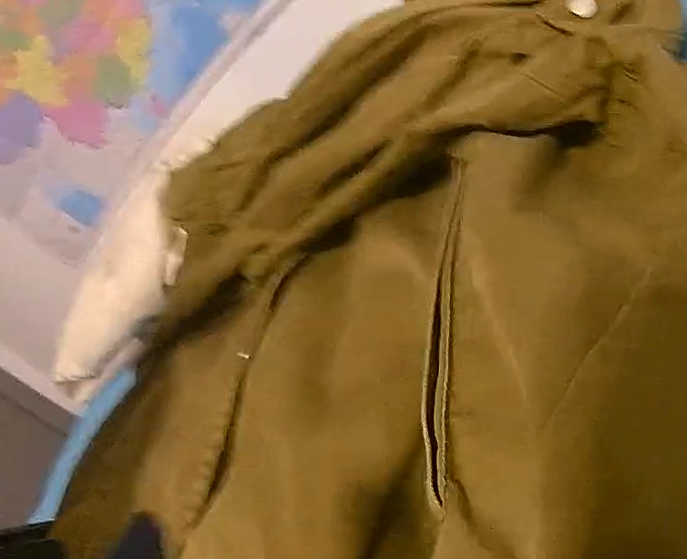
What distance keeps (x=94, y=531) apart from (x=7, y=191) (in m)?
0.862

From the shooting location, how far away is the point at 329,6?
23.13 inches

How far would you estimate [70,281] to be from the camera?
1.118 metres

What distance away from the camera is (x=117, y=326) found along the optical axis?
26.73 inches

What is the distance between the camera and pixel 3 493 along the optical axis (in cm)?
142.9

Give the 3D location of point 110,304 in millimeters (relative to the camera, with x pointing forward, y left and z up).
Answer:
(682, 302, -25)

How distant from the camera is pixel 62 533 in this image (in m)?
0.335

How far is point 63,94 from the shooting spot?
29.02 inches

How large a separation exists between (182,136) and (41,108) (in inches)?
9.88

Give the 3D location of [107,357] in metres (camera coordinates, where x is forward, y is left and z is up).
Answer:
(0.737, 0.335, -0.102)

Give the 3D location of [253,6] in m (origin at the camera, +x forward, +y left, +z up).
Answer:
(0.597, 0.103, 0.324)

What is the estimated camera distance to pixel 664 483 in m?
0.088

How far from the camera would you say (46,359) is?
1.459 meters

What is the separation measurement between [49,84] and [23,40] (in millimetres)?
85

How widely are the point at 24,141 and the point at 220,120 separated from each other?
1.253ft

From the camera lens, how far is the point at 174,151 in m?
0.797
